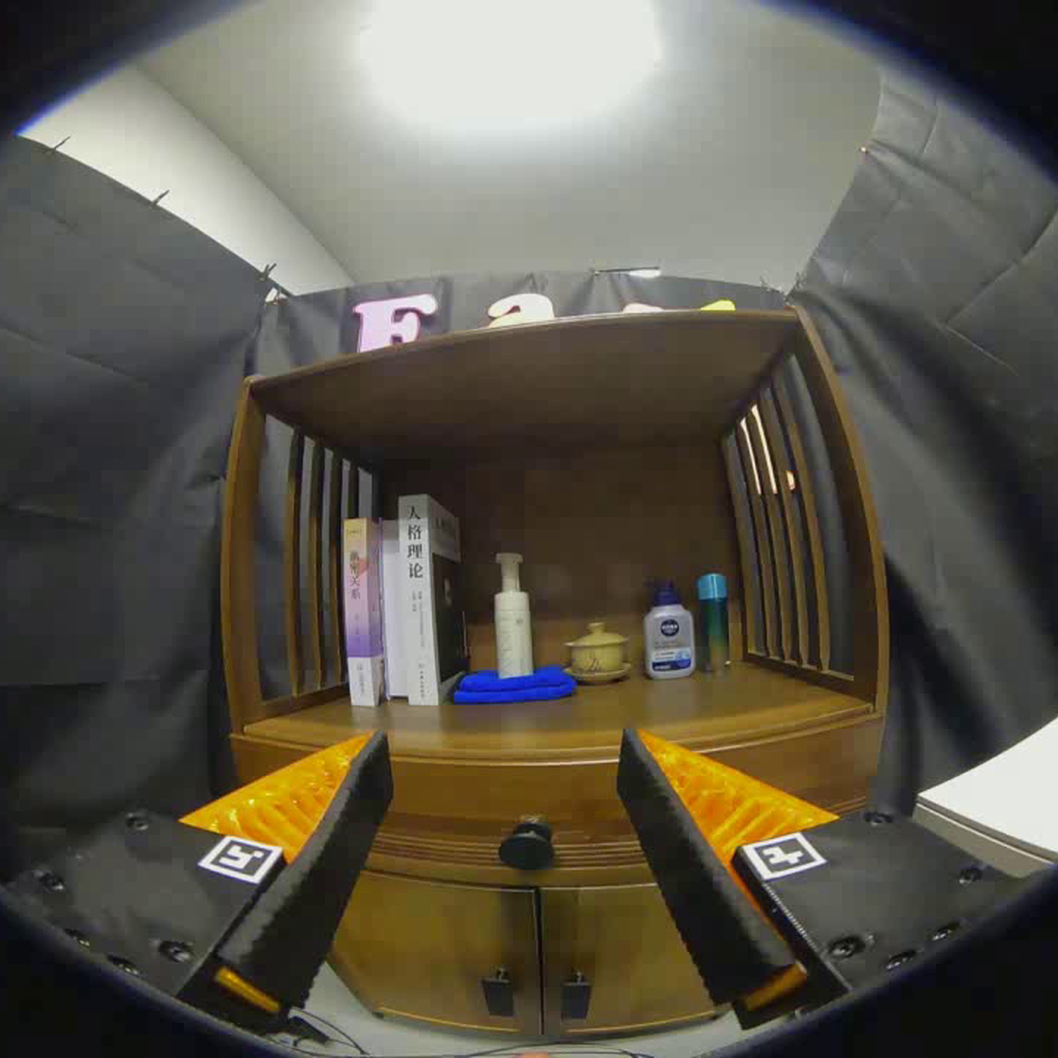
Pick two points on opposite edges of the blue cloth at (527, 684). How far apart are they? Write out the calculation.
Physical span ≈ 12.9 cm
Edge pixels: (456, 689), (574, 681)
Span in pixels = √((574 - 456)² + (689 - 681)²) = 118 px
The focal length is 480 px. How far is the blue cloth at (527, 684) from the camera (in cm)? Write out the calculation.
Distance from the camera = focal length · physical span / span in pixels = 480 · 12.9 / 118 = 52.5 cm
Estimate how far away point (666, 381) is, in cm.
46.1
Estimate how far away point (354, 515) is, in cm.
64.7
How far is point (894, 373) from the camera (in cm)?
78.2
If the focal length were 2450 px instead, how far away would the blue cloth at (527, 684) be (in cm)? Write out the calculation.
Distance from the camera = focal length · physical span / span in pixels = 2450 · 12.9 / 118 = 267.8 cm
